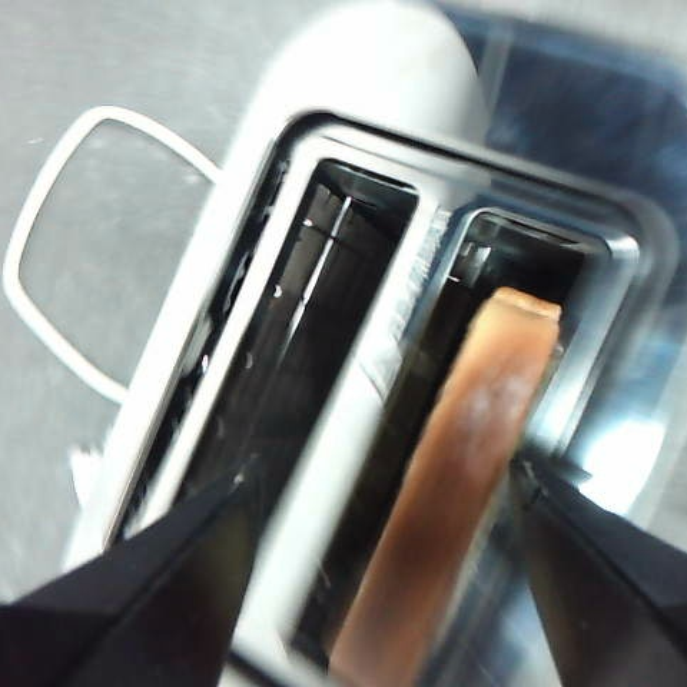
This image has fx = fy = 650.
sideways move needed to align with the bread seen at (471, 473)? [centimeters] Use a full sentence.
Taken left-right from the claw, the bread seen at (471, 473) is located 1.8 cm right.
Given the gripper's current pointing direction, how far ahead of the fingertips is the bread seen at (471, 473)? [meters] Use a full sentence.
In the gripper's forward direction, the gap from the tips to the bread seen at (471, 473) measures 0.021 m.
